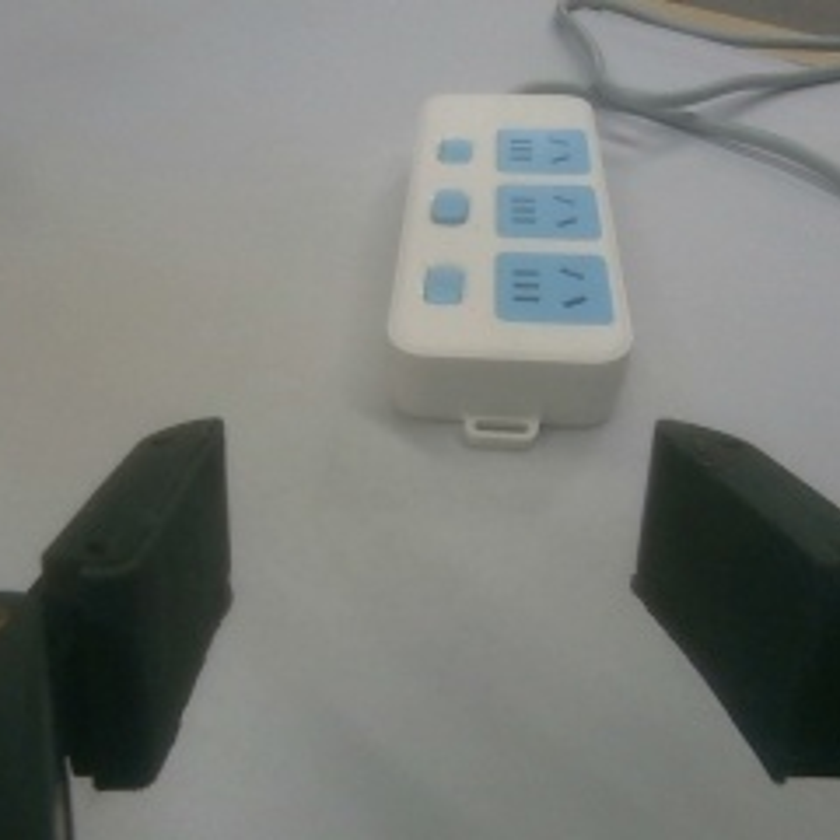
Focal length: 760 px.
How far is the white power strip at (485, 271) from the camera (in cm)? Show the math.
Physical size ≈ 7.0 cm
Endpoints: (397, 271), (621, 271)
Size in the image = 621 - 397 = 224 px
Depth = focal length × physical size / size in the image = 760 × 7.0 / 224 = 23.8 cm
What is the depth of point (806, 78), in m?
0.375
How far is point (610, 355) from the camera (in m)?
0.212
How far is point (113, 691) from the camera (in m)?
0.070
